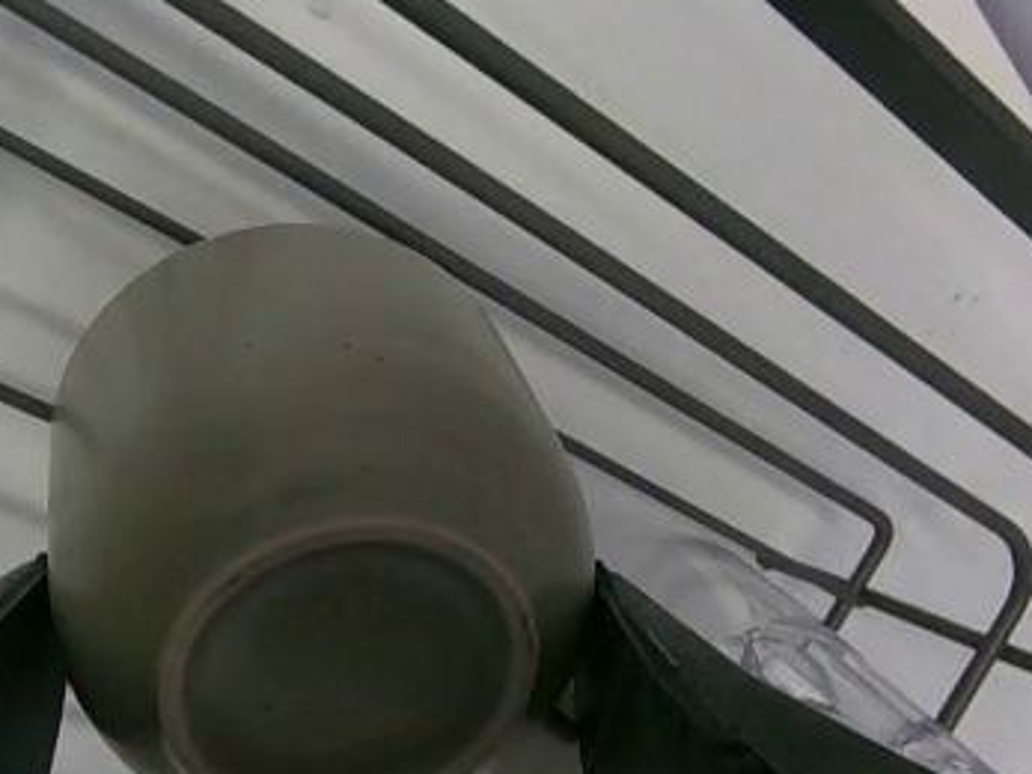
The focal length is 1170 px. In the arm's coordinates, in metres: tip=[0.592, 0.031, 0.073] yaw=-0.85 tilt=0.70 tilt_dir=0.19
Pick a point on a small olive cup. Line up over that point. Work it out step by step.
Small olive cup: at (316, 528)
Going straight down, the gripper lands at: (317, 592)
Gap right in the picture ≈ -0.010 m
Gap up in the picture ≈ 0.020 m
Picture right, in the arm's axes = (cos(yaw), sin(yaw)) = (cos(-0.85), sin(-0.85)) = (0.660, -0.751)
Picture up, in the arm's axes = (-sin(yaw), cos(yaw)) = (0.751, 0.660)
Move = gap right * picture right + gap up * picture up = -0.010 * (0.660, -0.751) + 0.020 * (0.751, 0.660) = (0.008, 0.021) m
New position = tip + move = (0.592, 0.031) + (0.008, 0.021) = (0.600, 0.052) m
Distance to move = sqrt(0.008^2 + 0.021^2) = 0.022 m
Lined up before the move (within 0.02 m)? 0.022 >= 0.02, so no
